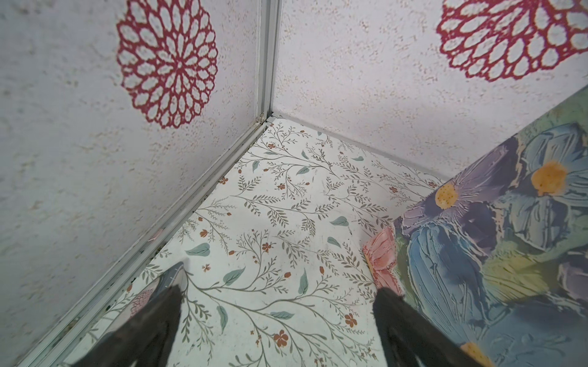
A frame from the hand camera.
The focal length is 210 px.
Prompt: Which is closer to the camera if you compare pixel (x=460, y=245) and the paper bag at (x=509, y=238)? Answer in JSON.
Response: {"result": "paper bag at (x=509, y=238)"}

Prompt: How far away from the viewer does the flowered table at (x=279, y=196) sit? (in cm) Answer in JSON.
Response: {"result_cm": 36.7}

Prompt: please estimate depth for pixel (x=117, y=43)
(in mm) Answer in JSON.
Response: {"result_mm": 215}

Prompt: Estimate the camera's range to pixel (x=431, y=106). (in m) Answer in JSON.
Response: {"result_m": 0.403}

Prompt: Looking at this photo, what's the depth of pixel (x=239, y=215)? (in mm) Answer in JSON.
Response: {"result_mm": 336}

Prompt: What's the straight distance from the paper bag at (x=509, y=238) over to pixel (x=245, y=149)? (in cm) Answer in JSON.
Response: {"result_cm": 38.6}

